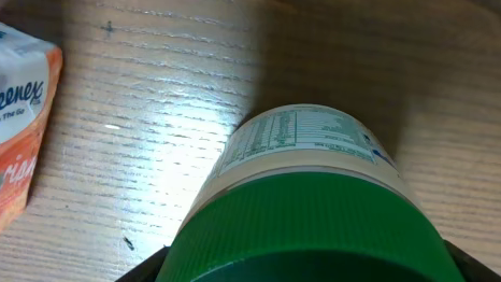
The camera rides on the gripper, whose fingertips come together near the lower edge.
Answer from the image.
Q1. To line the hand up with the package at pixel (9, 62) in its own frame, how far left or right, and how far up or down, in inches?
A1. It's 3.2 inches left and 2.1 inches up.

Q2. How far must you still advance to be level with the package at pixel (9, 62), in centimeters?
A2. 2.4 centimeters ahead.

